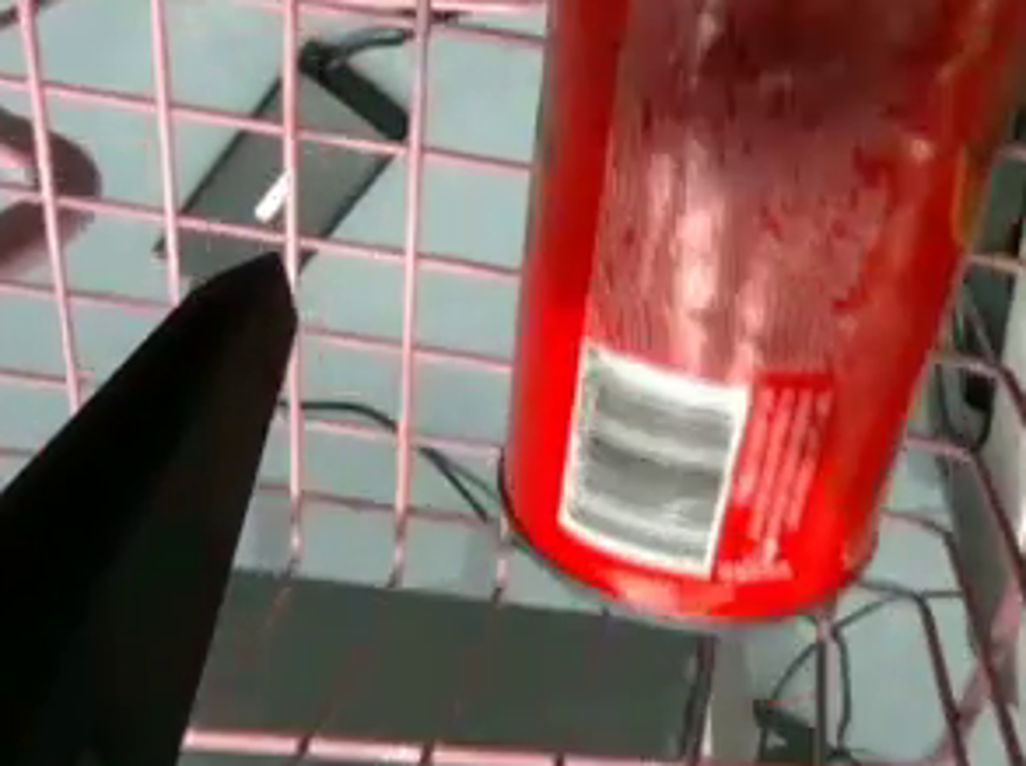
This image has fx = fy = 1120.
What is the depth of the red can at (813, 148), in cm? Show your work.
Real size: about 5.7 cm
Opposite edges: (545, 122), (988, 166)
Size in pixels = sqrt((988 - 545)^2 + (166 - 122)^2) = 445 px
Distance = focal length * real size / size in pixels = 1120 * 5.7 / 445 = 14.3 cm
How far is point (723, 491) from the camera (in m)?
0.153
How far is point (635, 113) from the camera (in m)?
0.135
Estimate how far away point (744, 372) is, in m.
0.145
